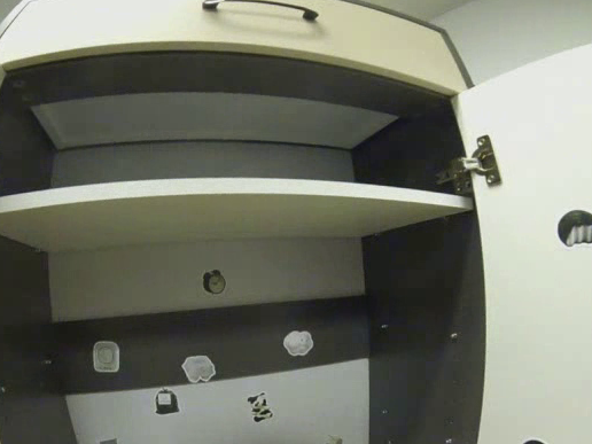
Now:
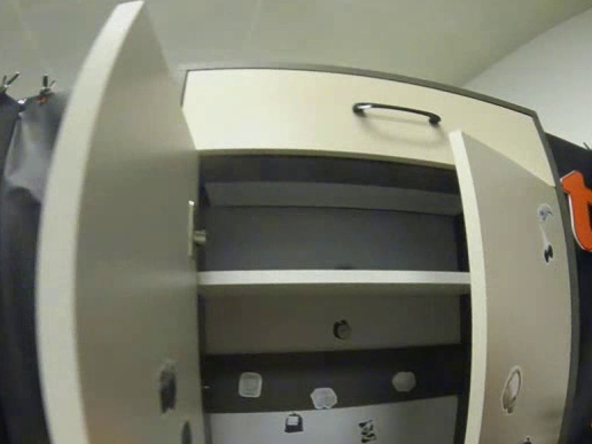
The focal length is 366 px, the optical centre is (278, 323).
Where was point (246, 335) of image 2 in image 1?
[97, 296]
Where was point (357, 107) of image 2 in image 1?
[207, 2]
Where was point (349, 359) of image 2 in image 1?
[226, 319]
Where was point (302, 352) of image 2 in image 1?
[167, 313]
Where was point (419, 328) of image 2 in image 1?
[311, 277]
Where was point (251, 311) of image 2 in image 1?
[102, 266]
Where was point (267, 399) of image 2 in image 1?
[130, 374]
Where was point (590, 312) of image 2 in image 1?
hidden
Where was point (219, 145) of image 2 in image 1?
[30, 54]
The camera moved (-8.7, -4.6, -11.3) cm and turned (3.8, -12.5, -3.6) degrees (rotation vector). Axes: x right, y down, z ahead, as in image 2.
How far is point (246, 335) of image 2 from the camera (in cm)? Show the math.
Match in image 1: (97, 296)
Lens distortion: too large to triangulate
Depth ≈ 62.7 cm
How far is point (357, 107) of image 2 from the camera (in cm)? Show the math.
Match in image 1: (207, 2)
Lens distortion: too large to triangulate
Depth ≈ 34.9 cm
